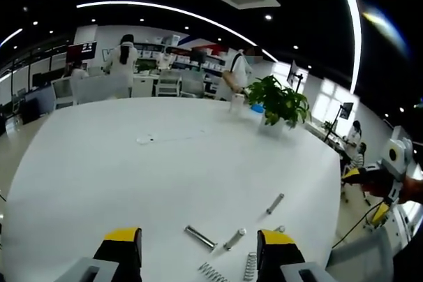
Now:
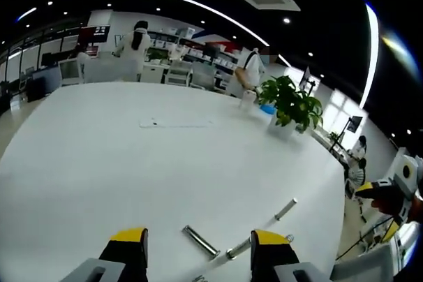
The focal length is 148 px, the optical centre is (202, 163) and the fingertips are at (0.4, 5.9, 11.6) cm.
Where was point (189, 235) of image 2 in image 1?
[190, 233]
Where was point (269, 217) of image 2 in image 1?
[261, 212]
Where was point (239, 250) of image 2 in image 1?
[233, 241]
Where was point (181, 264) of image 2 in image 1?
[185, 259]
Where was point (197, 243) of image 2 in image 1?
[198, 239]
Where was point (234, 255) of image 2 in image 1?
[230, 246]
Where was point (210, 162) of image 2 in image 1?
[205, 169]
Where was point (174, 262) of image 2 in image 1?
[178, 258]
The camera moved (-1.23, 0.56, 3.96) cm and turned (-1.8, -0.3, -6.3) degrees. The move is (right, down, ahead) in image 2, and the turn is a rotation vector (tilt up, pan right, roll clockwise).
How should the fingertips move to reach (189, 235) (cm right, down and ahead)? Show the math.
Match in image 1: (190, 233)
Lens distortion: small
Corrected for the turn = (190, 233) rotated by (1.8, 0.3, 6.3) degrees = (184, 226)
Disparity in y = 226 - 235 = -9 px, too small to triangulate
Depth by eye ~ 18.7 cm
Right of the camera ~ -1.8 cm
Down from the camera ~ 10.0 cm
Offset = (right, down, depth) - fingertips = (-1.8, 10.0, 18.7) - (0.4, 5.9, 11.6) = (-2.2, 4.1, 7.1) cm
Would closing now pinch that exact spot? no
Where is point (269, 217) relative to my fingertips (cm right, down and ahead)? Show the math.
Match in image 1: (261, 212)
Lens distortion: too large to triangulate
Depth by eye ~ 25.7 cm
Right of the camera ~ 13.2 cm
Down from the camera ~ 10.6 cm
Offset = (right, down, depth) - fingertips = (13.2, 10.6, 25.7) - (0.4, 5.9, 11.6) = (12.8, 4.7, 14.1) cm
Would closing now pinch that exact spot? no
